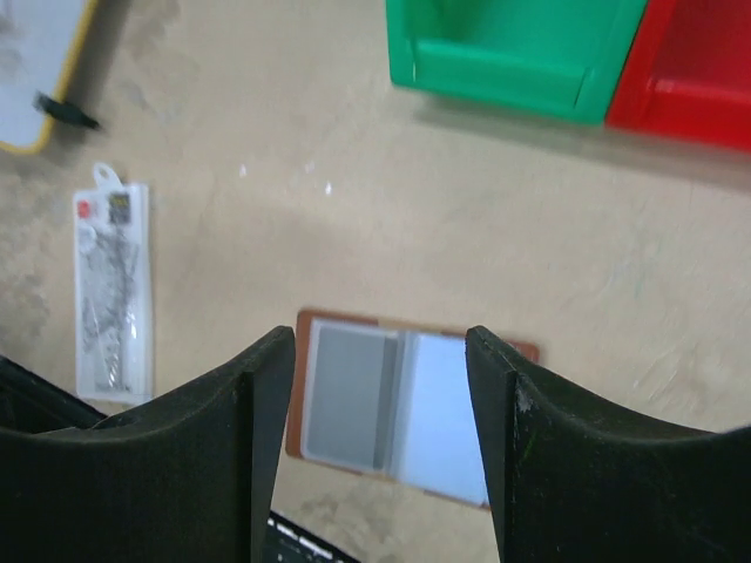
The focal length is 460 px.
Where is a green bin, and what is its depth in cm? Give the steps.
Position in the image: (496, 67)
Edge pixels: (390, 61), (624, 61)
Apparent size = 624 - 390 = 234 px
Real size: about 12.1 cm
Depth = focal length * real size / apparent size = 460 * 12.1 / 234 = 23.8 cm
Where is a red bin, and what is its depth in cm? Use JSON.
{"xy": [684, 87], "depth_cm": 20.9}
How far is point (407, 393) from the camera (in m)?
0.290
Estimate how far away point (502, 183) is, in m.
0.279
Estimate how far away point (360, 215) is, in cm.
30.8
